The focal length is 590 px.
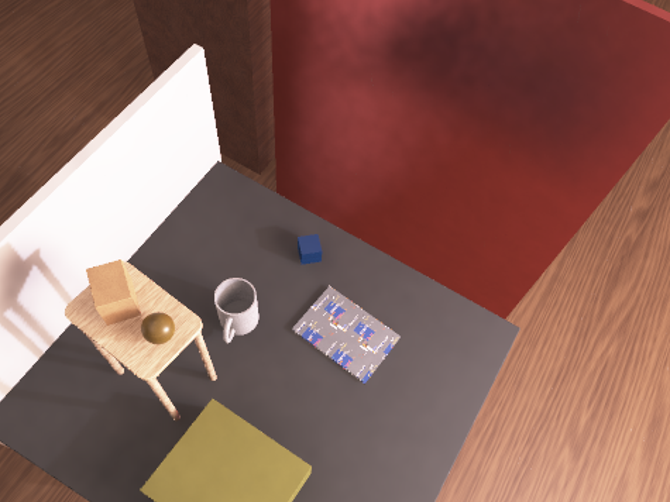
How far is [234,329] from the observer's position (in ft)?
3.83

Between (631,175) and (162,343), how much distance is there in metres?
2.23

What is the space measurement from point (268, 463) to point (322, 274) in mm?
427

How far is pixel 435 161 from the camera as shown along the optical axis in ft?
4.59

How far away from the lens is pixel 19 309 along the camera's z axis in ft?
3.35

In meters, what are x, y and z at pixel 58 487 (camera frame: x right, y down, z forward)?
(-0.810, 0.694, 1.720)

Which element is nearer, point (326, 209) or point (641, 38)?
point (641, 38)

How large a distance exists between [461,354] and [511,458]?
0.84 metres

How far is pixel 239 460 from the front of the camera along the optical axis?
996 millimetres

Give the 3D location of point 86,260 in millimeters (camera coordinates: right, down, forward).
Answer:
(-463, 20, 1128)

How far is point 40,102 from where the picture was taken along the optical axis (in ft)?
7.97

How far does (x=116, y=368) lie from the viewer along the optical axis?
1106 mm

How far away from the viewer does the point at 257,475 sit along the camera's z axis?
985 millimetres

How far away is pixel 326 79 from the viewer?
1397 mm

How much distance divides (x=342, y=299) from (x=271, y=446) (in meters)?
0.35
